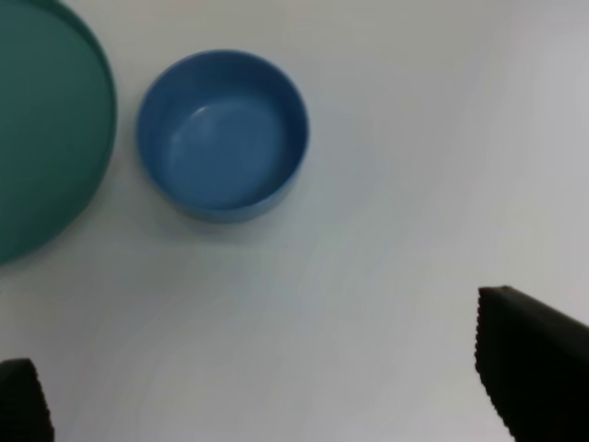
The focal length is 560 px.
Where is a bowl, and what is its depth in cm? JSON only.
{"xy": [224, 123], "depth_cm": 42.1}
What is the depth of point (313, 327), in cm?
39.0
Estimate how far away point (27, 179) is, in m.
0.41
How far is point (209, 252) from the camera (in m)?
0.40
